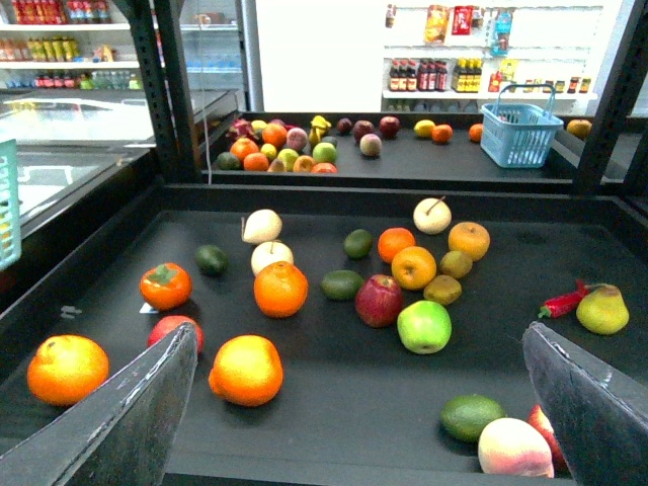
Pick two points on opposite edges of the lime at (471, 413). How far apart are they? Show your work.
Physical span ≈ 6.8 cm
Opposite edges: (449, 433), (488, 398)
Span in the image = √((488 − 449)² + (433 − 398)²) = 52 px
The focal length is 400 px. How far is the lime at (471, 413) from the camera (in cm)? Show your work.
Depth = focal length × physical span ÷ span in the image = 400 × 6.8 ÷ 52 = 52.3 cm
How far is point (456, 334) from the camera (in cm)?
68.8
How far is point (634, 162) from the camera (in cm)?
107.9
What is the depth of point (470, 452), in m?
0.505
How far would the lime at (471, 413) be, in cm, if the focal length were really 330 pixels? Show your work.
Depth = focal length × physical span ÷ span in the image = 330 × 6.8 ÷ 52 = 43.2 cm
